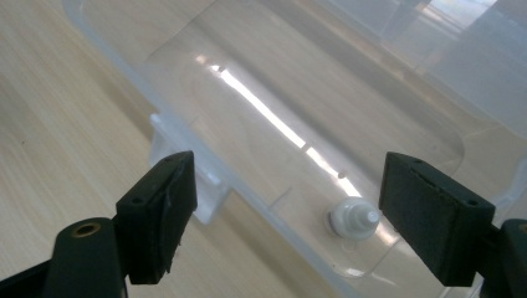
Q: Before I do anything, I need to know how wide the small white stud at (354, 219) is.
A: Somewhere near 43 mm.
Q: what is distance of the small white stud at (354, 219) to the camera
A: It's 239 mm away.
